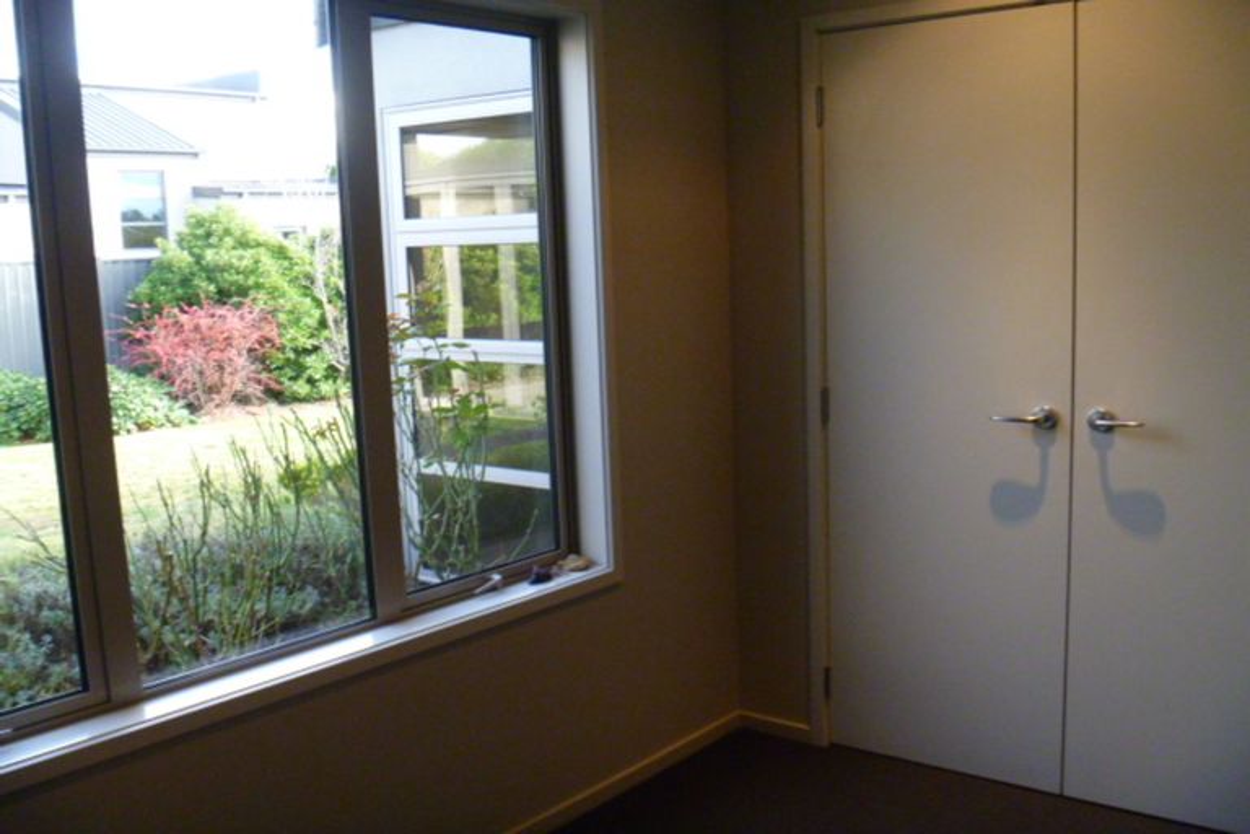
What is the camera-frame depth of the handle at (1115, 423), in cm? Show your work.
Opposite edges: (1089, 410), (1140, 429)
Real size across the view ≈ 12.9 cm
Size in the image = √((1140 - 1089)² + (429 - 410)²) = 54 px
Focal length ≈ 1220 px
Distance = focal length × real size / size in the image = 1220 × 12.9 / 54 = 291.4 cm
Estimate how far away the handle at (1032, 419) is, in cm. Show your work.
Opposite edges: (991, 416), (1057, 427)
Real size across the view ≈ 16.6 cm
Size in the image = √((1057 - 991)² + (427 - 416)²) = 67 px
Distance = focal length × real size / size in the image = 1220 × 16.6 / 67 = 302.3 cm
